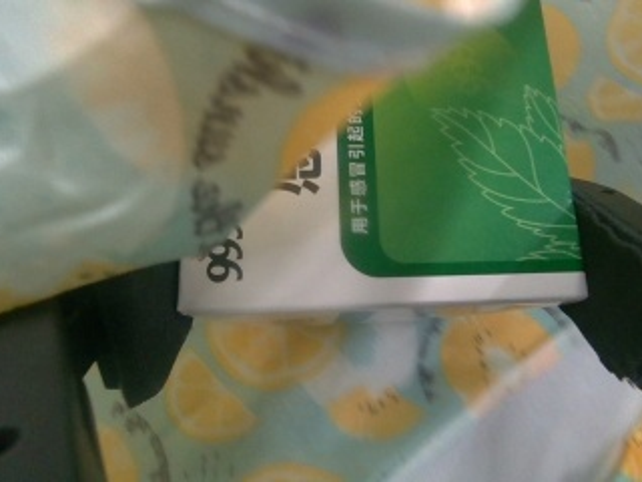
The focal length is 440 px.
In the depth comparison of the green-and-white box at pixel (424,189) and the spot at (504,444), the closer one is the green-and-white box at pixel (424,189).
The spot at (556,396) appears at a camera distance of 6.2 in.
Depth-wise, of the spot at (402,444) and the spot at (390,209), the nearer is the spot at (390,209).
Out of the spot at (301,410) and the spot at (362,173), closest to the camera is the spot at (362,173).
